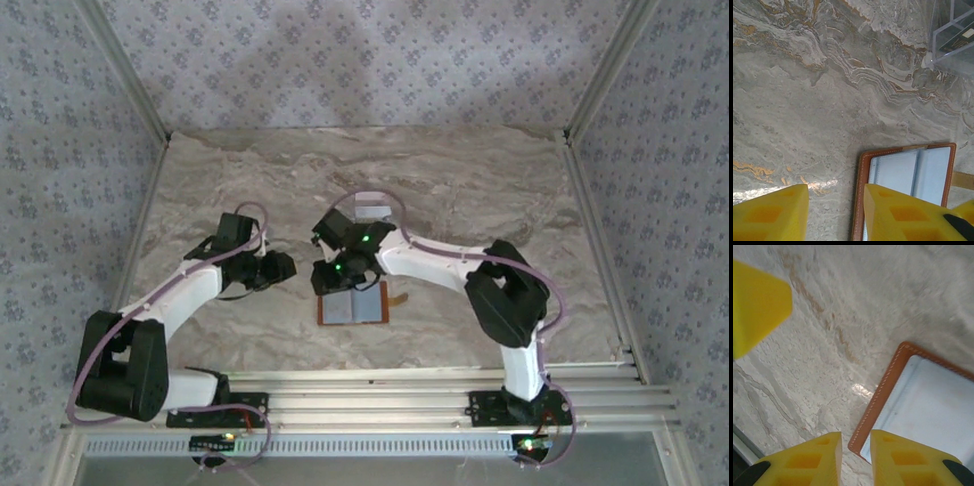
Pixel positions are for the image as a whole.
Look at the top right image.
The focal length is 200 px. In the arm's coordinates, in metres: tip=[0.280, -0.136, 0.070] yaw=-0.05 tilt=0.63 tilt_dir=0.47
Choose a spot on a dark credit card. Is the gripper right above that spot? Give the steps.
Dark credit card: pixel (963, 38)
Going straight down, the gripper lands at: (792, 159)
Offset right in the image: about 0.163 m
Offset up in the image: about 0.097 m
Image right, in the arm's axes = (cos(yaw), sin(yaw)) = (cos(-0.05), sin(-0.05)) = (0.999, -0.050)
Image up, in the arm's axes = (-sin(yaw), cos(yaw)) = (0.050, 0.999)
Move = offset right * image right + offset up * image up = 0.163 * (0.999, -0.050) + 0.097 * (0.050, 0.999) = (0.168, 0.089) m
Target = tip + move = (0.280, -0.136) + (0.168, 0.089) = (0.448, -0.047) m
Length of the move = sqrt(0.168^2 + 0.089^2) = 0.190 m
Lined up (within 0.02 m)? 0.190 >= 0.02, so no
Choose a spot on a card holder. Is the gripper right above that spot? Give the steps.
Card holder: pixel (910, 173)
Going straight down, the gripper lands at: (792, 159)
Offset right in the image: about 0.126 m
Offset up in the image: about -0.039 m
Image right, in the arm's axes = (cos(yaw), sin(yaw)) = (cos(-0.05), sin(-0.05)) = (0.999, -0.050)
Image up, in the arm's axes = (-sin(yaw), cos(yaw)) = (0.050, 0.999)
Move = offset right * image right + offset up * image up = 0.126 * (0.999, -0.050) + (-0.039) * (0.050, 0.999) = (0.124, -0.045) m
Target = tip + move = (0.280, -0.136) + (0.124, -0.045) = (0.404, -0.181) m
Length of the move = sqrt(0.124^2 + (-0.045)^2) = 0.132 m
Lined up (within 0.02 m)? 0.132 >= 0.02, so no
